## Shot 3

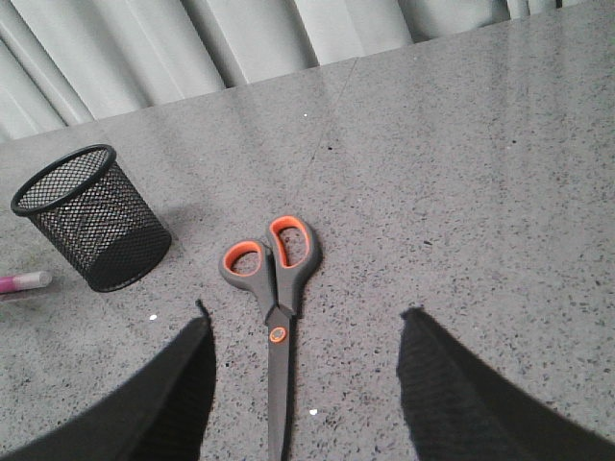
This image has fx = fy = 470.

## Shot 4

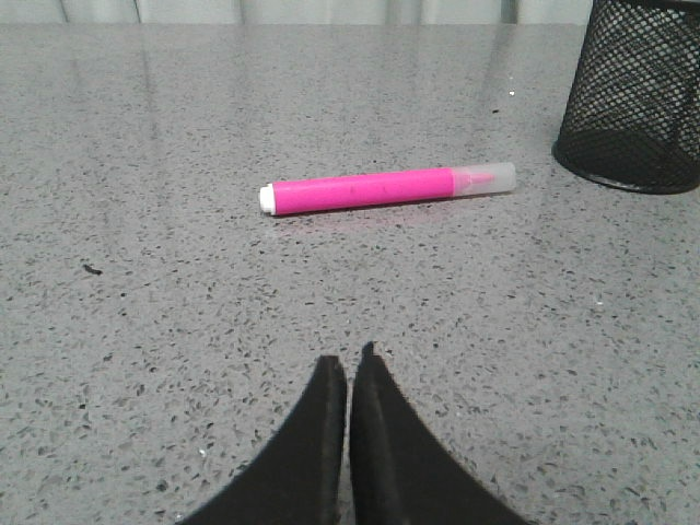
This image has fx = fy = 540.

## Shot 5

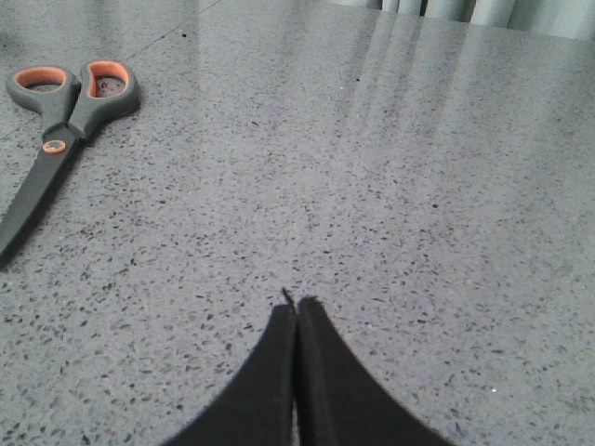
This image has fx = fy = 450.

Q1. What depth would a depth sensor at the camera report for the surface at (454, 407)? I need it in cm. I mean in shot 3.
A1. 7.9 cm

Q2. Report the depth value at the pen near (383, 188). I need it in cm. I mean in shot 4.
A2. 26.5 cm

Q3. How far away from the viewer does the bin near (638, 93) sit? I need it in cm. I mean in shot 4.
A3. 26.2 cm

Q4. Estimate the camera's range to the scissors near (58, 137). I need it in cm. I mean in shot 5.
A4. 24.7 cm

